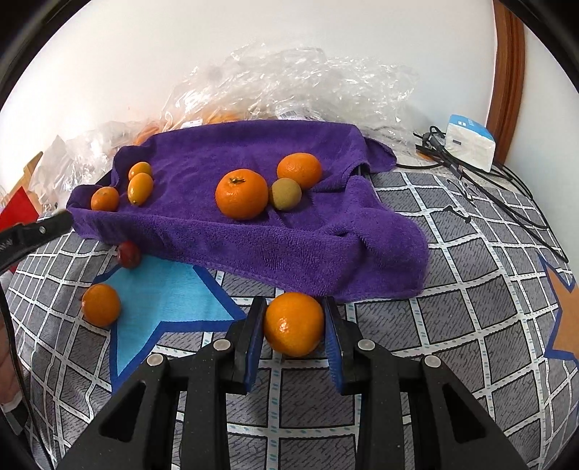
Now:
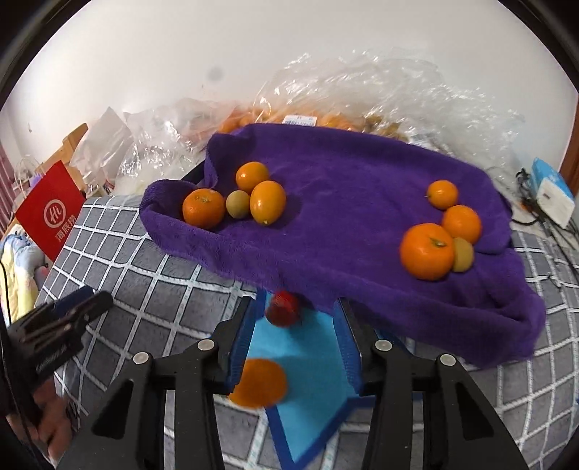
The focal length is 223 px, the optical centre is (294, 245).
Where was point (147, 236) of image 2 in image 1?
[72, 230]
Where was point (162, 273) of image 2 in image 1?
[78, 252]
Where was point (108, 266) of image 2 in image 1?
[49, 257]
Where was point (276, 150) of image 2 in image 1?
[169, 151]
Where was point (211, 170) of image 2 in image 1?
[115, 174]
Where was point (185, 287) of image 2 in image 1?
[88, 257]
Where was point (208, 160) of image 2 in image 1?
[114, 167]
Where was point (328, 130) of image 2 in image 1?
[207, 126]
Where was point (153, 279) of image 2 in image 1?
[73, 257]
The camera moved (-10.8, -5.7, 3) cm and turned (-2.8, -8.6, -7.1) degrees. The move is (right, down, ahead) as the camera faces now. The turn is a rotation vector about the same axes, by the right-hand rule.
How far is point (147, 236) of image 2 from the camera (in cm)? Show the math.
In image 1: (72, 230)
Lens distortion: too large to triangulate
Depth ≈ 20.4 cm
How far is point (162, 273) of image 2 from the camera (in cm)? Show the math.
In image 1: (78, 252)
Lens distortion: too large to triangulate
Depth ≈ 17.6 cm
